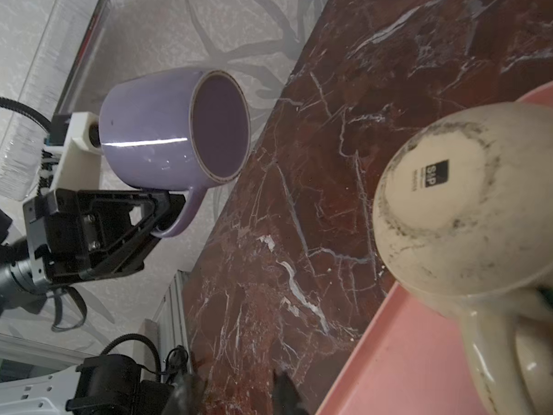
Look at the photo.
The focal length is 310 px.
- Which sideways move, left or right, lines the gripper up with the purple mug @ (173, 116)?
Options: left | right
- left
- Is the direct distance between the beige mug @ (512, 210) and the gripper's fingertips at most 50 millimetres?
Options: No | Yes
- No
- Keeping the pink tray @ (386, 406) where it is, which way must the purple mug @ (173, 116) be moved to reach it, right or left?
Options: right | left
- right
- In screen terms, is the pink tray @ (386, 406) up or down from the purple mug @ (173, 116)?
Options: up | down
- down
